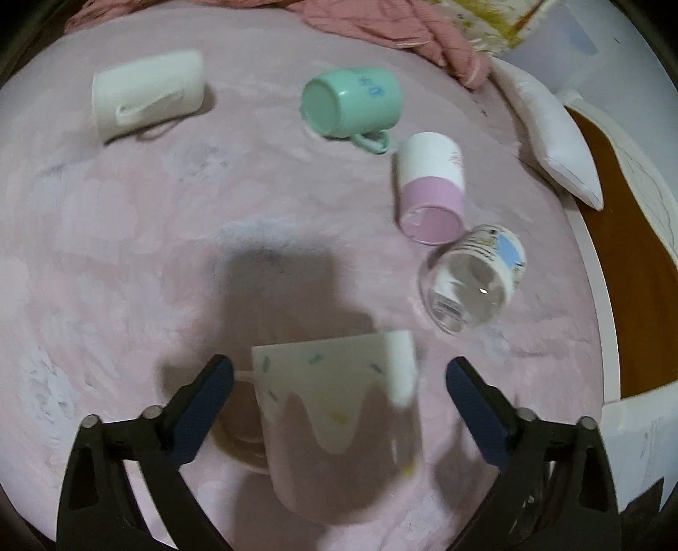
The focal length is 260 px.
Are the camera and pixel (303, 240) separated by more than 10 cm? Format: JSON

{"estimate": true}

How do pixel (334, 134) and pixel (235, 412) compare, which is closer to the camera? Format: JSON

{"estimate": "pixel (235, 412)"}

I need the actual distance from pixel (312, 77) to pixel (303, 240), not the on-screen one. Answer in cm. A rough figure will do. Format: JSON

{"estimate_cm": 31}

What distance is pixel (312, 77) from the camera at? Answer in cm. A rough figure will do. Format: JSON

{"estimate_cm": 31}

